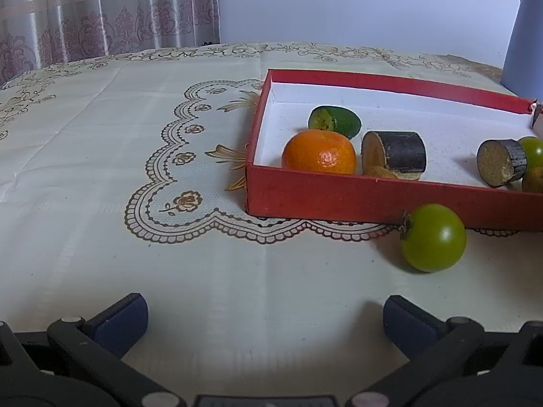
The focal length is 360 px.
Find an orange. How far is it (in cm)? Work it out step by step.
Position in the image: (314, 149)
Opposite edges: (284, 148), (355, 153)
Apparent span = √((355 - 284)² + (153 - 148)²) = 71 px
Physical span ≈ 4.3 cm
Depth = focal length · physical span / apparent span = 360 · 4.3 / 71 = 21.8 cm
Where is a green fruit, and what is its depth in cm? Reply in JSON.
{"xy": [432, 231], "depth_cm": 15.7}
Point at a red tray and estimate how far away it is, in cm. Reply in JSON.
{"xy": [277, 192], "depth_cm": 19.1}
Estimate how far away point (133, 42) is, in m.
0.880
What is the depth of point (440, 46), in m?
0.964
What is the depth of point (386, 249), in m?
0.184
